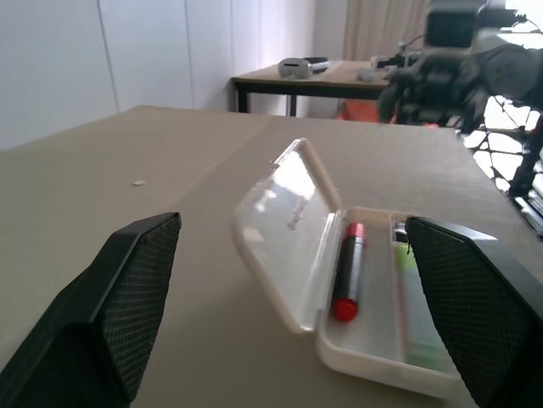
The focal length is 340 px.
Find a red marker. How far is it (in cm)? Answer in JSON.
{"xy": [345, 295], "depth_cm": 23.2}
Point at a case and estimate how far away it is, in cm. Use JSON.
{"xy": [291, 220], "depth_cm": 23.8}
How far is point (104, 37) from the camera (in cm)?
75.9
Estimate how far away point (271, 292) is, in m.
0.18
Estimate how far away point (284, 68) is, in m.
1.37
